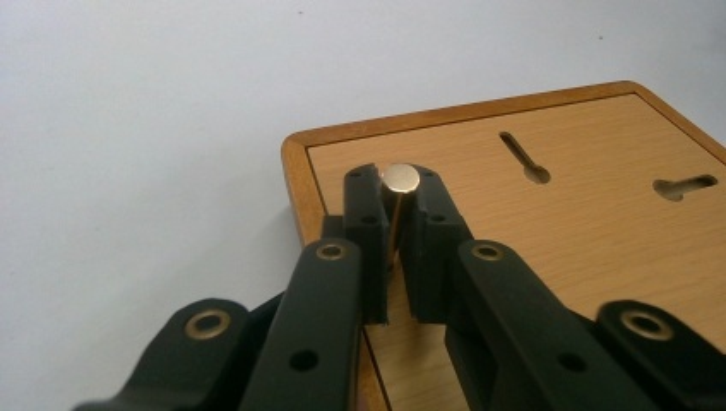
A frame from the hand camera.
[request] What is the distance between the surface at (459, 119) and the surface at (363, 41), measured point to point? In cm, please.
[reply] 9.7 cm.
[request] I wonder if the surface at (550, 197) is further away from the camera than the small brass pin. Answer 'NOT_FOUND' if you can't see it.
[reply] Yes.
